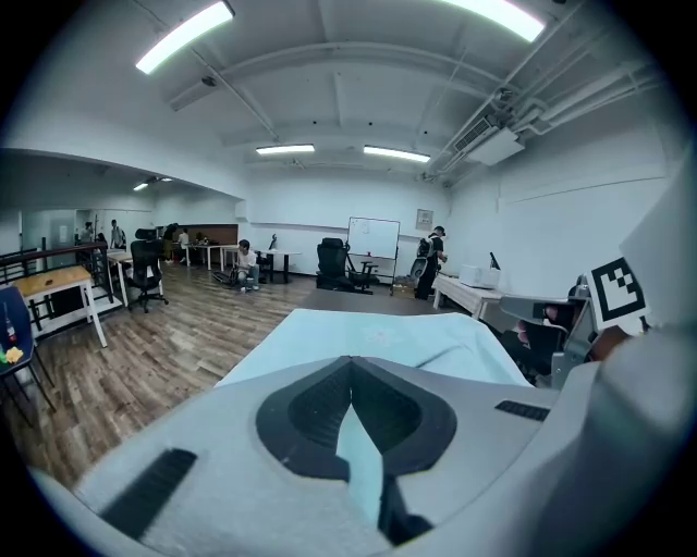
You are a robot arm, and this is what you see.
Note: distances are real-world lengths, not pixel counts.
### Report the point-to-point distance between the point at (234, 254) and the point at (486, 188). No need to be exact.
6.5 m

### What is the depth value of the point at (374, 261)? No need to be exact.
4.3 m

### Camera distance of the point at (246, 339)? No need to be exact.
1.5 m

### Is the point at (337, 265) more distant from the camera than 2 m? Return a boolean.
True

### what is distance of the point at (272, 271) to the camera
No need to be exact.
3.8 m

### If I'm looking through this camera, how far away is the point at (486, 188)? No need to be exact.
2.4 m

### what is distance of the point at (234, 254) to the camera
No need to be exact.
4.3 m

